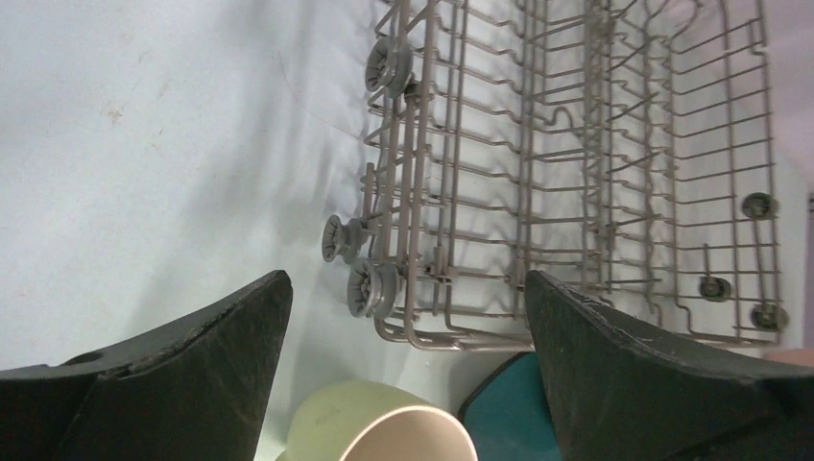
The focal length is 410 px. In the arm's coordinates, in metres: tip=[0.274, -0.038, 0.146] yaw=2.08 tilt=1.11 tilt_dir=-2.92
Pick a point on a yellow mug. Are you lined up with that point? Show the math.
Yellow mug: at (363, 422)
Spot straight below the gripper: (299, 286)
Error right in the picture ≈ 0.006 m
Error up in the picture ≈ -0.062 m
Picture right, in the arm's axes = (cos(yaw), sin(yaw)) = (cos(2.08), sin(2.08)) = (-0.487, 0.873)
Picture up, in the arm's axes = (-sin(yaw), cos(yaw)) = (-0.873, -0.487)
Move = error right × picture right + error up × picture up = 0.006 × (-0.487, 0.873) + (-0.062) × (-0.873, -0.487) = (0.051, 0.035) m
Target = tip + move = (0.274, -0.038) + (0.051, 0.035) = (0.325, -0.003) m
Length of the move = √(0.051² + 0.035²) = 0.062 m
Lined up (within 0.02 m)? 0.062 ≥ 0.02, so no
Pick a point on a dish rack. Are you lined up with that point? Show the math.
Dish rack: at (572, 134)
Spot straight below the gripper: (299, 286)
Error right in the picture ≈ 0.272 m
Error up in the picture ≈ 0.153 m
Picture right, in the arm's axes = (cos(yaw), sin(yaw)) = (cos(2.08), sin(2.08)) = (-0.487, 0.873)
Picture up, in the arm's axes = (-sin(yaw), cos(yaw)) = (-0.873, -0.487)
Move = error right × picture right + error up × picture up = 0.272 × (-0.487, 0.873) + 0.153 × (-0.873, -0.487) = (-0.266, 0.163) m
Target = tip + move = (0.274, -0.038) + (-0.266, 0.163) = (0.008, 0.125) m
Length of the move = √((-0.266)² + 0.163²) = 0.312 m
Lined up (within 0.02 m)? 0.312 ≥ 0.02, so no
